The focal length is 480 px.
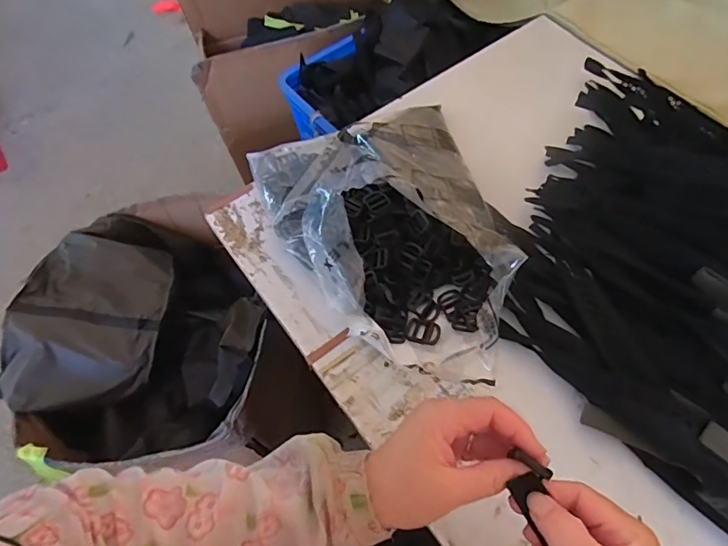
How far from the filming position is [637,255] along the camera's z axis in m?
0.472

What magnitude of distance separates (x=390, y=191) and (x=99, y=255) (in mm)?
647

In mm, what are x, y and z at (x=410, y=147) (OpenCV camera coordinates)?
(57, -152, 571)

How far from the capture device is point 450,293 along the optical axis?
526mm

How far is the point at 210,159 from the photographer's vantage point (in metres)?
1.626

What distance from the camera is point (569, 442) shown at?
1.407 ft

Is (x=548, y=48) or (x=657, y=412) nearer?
(x=657, y=412)

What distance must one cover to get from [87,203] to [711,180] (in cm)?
176.2

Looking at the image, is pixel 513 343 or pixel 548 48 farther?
pixel 548 48

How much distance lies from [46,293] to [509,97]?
850 millimetres

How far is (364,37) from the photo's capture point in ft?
3.363

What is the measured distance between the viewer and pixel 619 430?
41.3cm

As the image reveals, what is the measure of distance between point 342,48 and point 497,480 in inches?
37.35

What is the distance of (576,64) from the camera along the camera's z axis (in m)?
0.674

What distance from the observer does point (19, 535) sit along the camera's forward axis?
28.4 centimetres

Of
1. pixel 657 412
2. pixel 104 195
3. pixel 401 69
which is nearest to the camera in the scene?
pixel 657 412

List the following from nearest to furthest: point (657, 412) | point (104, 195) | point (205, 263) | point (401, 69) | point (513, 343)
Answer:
point (657, 412) → point (513, 343) → point (401, 69) → point (205, 263) → point (104, 195)

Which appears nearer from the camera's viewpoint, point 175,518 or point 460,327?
point 175,518

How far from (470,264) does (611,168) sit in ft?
0.713

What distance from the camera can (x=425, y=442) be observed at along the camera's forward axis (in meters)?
0.302

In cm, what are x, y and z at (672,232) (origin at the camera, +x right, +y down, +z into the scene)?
(32.5, -4.3, 47.6)

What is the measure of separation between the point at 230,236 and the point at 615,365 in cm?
46.4

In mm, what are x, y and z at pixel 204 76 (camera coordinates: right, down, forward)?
(-355, -442, 1105)
